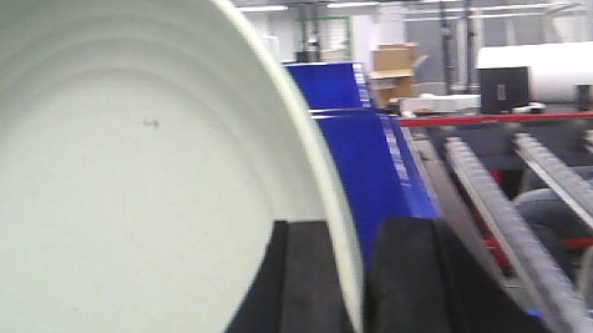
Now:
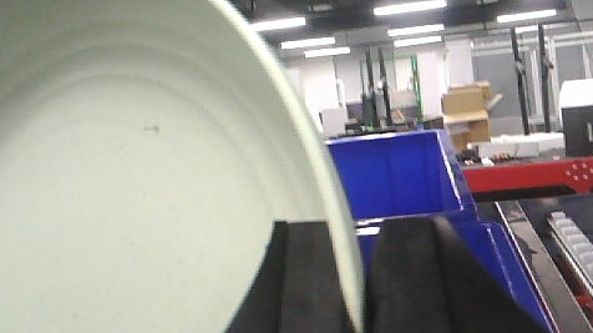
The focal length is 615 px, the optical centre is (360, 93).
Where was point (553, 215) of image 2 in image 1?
[450, 139]
